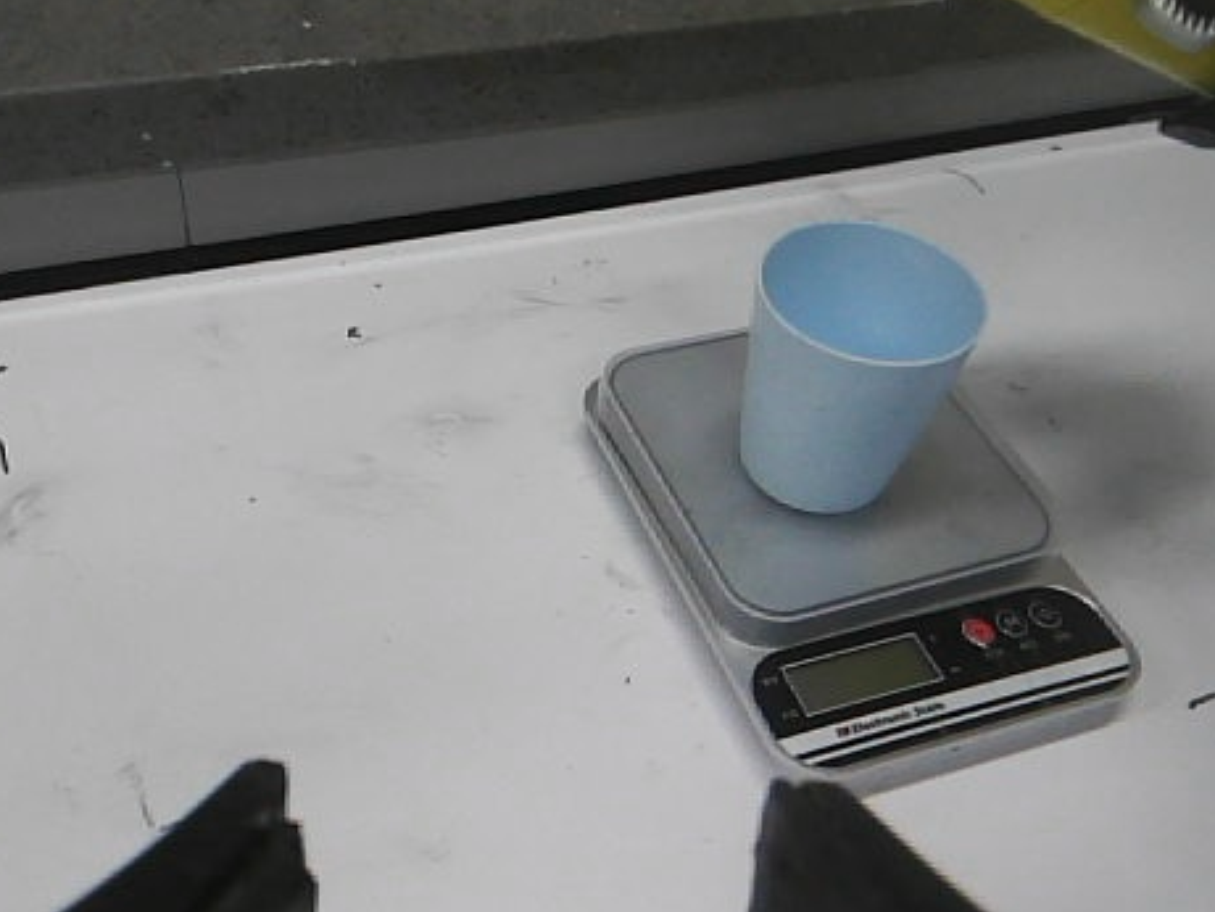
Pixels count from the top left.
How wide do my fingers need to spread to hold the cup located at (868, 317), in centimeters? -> 6.8 centimeters
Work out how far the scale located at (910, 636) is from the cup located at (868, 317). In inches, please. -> 4.5 inches
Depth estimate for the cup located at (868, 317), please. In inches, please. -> 18.0 inches
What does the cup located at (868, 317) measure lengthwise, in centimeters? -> 10.0 centimeters
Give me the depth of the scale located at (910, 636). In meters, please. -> 0.457 meters
